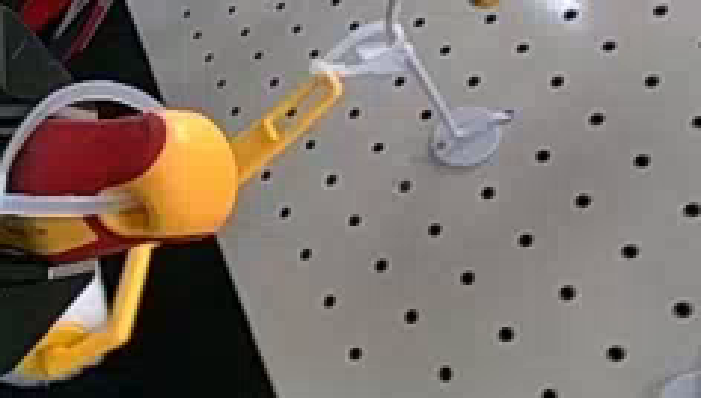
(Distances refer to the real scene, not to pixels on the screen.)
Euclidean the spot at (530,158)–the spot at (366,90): 10.2 cm.
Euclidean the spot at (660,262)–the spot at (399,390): 11.4 cm.
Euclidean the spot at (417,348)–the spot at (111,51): 37.1 cm.
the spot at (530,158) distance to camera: 28.9 cm.
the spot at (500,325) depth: 25.9 cm.
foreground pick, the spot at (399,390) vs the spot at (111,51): The spot at (399,390).
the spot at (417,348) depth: 26.9 cm.
